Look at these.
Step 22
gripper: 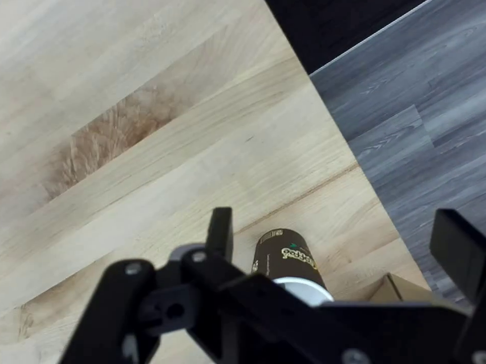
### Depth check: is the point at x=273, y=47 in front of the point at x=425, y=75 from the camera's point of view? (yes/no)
yes

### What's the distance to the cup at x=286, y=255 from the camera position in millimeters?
roughly 361 mm

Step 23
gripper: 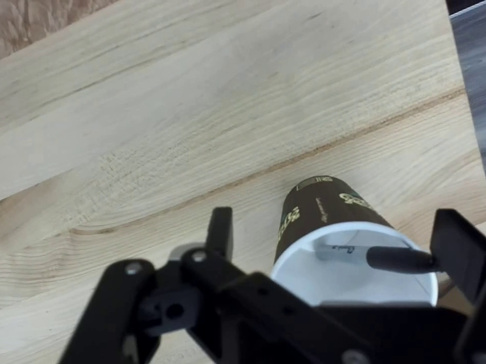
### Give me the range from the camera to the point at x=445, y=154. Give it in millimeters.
roughly 269 mm

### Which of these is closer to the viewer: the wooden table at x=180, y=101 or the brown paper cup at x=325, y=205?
the brown paper cup

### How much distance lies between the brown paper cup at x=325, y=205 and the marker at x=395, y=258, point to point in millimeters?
roughly 47 mm

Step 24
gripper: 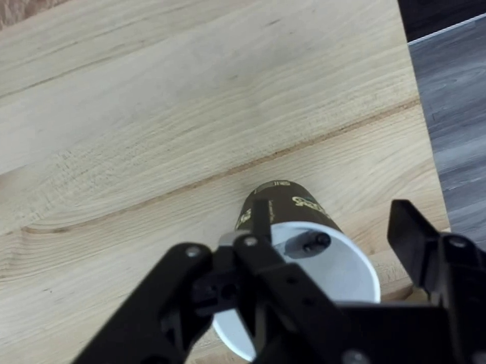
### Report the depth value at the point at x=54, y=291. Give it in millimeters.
roughly 317 mm

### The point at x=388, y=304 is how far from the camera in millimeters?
roughly 95 mm

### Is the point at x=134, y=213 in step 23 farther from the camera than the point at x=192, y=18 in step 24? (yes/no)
yes

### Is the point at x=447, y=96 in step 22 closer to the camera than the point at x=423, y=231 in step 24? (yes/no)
no

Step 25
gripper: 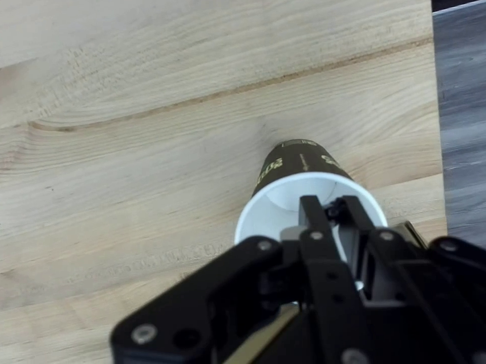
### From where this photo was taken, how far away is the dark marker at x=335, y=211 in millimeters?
roughly 167 mm

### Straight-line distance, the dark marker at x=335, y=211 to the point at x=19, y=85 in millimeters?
roughly 263 mm

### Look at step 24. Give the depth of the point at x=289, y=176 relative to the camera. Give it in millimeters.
roughly 281 mm

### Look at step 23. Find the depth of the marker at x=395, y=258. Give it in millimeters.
roughly 187 mm

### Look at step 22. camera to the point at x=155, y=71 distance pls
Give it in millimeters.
roughly 357 mm

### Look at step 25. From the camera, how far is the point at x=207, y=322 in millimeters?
roughly 89 mm

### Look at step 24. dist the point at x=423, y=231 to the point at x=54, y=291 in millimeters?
roughly 298 mm

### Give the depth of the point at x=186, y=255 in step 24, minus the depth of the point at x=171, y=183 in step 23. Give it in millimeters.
-174 mm

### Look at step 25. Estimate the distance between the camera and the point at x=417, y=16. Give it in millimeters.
roughly 257 mm

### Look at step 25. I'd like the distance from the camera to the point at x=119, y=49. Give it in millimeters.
roughly 279 mm

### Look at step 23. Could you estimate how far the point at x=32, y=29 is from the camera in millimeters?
roughly 254 mm

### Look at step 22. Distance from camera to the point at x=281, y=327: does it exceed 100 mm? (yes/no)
no

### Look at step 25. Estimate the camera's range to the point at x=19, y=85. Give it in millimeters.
roughly 295 mm

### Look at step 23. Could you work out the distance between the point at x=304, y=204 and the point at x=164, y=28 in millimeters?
roughly 148 mm

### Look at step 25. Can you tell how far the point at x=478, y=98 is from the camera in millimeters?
roughly 1117 mm

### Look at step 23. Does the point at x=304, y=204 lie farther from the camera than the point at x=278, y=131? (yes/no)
no

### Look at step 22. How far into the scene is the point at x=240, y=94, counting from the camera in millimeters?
roughly 362 mm

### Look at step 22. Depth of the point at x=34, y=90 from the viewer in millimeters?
roughly 368 mm

